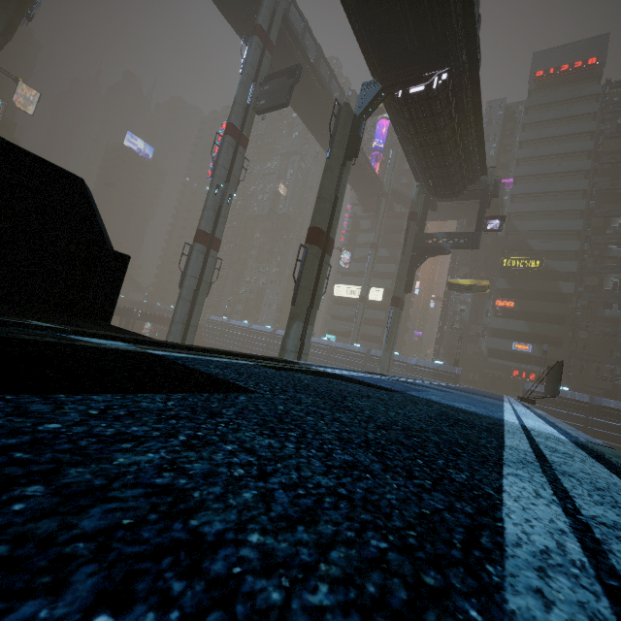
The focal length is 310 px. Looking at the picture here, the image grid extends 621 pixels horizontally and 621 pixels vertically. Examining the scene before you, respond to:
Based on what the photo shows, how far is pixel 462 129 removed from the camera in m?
21.2

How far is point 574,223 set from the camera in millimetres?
42875

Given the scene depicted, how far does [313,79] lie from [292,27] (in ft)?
16.5

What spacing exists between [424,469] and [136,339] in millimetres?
3379

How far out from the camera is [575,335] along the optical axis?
1608 inches

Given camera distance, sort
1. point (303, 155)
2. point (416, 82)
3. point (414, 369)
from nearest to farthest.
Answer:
point (416, 82) < point (414, 369) < point (303, 155)

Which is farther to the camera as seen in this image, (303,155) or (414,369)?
(303,155)

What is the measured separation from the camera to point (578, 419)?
31.2 m

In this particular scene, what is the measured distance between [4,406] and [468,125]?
2640cm

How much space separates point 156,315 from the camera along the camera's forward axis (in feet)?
188

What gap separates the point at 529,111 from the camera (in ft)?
162

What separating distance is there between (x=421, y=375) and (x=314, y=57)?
130ft

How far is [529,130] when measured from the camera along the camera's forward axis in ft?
160

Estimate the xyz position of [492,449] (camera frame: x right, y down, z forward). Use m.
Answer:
(1.18, 0.90, 2.01)

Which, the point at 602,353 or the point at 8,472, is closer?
the point at 8,472

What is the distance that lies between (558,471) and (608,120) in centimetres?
6789

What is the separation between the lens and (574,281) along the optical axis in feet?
144

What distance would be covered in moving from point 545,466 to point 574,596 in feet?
5.09

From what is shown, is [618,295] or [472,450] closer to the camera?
[472,450]

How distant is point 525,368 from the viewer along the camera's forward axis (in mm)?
42219

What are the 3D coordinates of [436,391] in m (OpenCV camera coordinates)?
(3.14, 2.03, 7.77)

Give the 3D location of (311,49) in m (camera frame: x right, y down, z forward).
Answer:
(0.17, -30.21, 36.00)

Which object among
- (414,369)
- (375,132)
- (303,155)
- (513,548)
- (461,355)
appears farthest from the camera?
(303,155)
